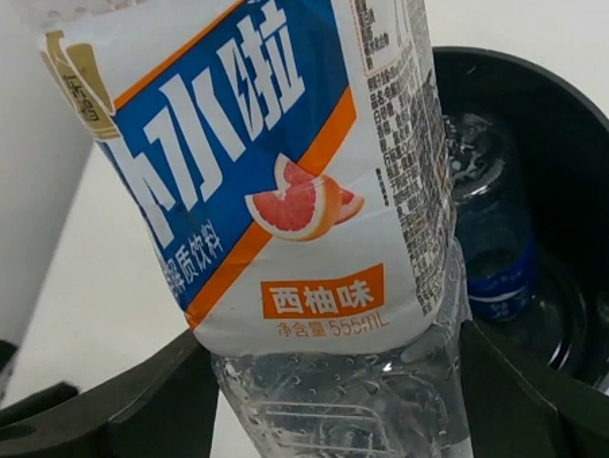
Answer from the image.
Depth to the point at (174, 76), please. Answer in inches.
~3.3 in
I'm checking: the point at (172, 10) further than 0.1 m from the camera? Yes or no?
no
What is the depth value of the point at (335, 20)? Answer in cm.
~7.9 cm
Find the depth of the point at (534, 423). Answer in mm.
~83 mm
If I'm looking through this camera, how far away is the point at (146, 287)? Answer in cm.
~61.7 cm
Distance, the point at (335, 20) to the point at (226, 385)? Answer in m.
~0.088 m
